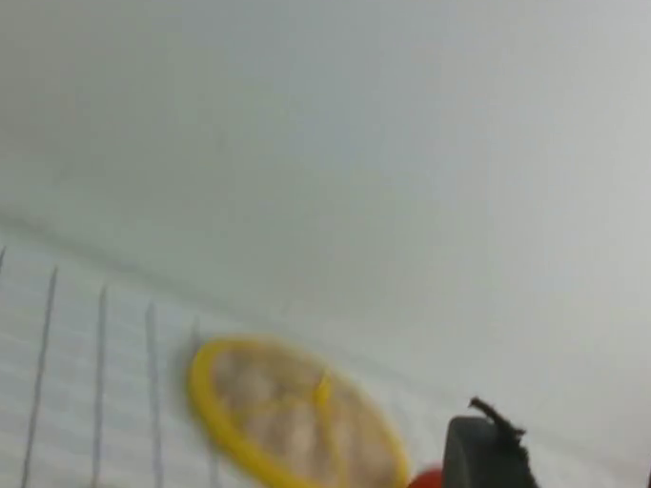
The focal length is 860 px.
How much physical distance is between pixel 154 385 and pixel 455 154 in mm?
304

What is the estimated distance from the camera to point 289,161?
0.682m

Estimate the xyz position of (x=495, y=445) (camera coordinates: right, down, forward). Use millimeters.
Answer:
(20, 24, 106)

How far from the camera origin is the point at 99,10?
58.3 cm

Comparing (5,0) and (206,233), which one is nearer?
(5,0)

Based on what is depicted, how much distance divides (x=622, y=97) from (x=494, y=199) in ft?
0.416

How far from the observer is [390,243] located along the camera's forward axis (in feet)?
2.462

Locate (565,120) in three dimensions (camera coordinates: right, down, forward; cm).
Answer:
(19.3, -9.9, 72.1)

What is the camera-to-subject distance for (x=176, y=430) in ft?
1.941

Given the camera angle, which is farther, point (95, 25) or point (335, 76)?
point (335, 76)

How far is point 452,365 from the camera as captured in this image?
85.3cm

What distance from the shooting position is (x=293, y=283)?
75.1cm

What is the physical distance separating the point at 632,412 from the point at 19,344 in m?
0.668

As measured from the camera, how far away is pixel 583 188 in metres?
0.764

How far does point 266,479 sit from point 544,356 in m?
0.388

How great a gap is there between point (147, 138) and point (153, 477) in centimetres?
25.2

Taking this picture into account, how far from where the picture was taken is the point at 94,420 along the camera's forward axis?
0.552 m

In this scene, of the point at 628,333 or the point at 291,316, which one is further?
the point at 628,333

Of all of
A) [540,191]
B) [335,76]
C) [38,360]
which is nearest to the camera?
[38,360]

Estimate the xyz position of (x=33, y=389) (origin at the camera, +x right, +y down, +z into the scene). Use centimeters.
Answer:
(-18.8, 9.4, 54.1)

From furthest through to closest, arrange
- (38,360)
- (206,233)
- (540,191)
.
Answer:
(540,191) > (206,233) > (38,360)

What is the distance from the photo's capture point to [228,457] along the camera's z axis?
23.57 inches

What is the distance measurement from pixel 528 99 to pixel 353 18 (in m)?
0.164
